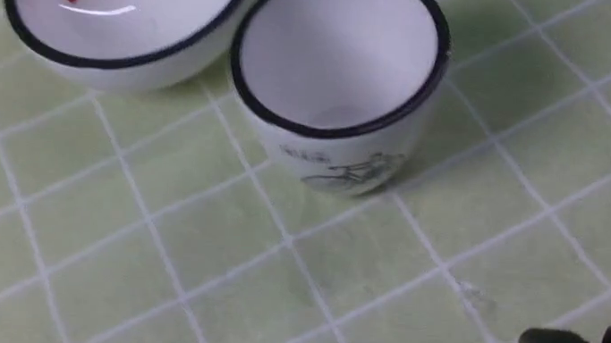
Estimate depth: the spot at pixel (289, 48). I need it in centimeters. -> 30.7 centimetres
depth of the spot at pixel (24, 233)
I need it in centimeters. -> 33.9 centimetres
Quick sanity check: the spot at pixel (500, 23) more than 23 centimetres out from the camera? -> yes
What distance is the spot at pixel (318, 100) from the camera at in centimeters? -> 32.9 centimetres
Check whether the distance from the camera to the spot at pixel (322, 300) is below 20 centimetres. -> no
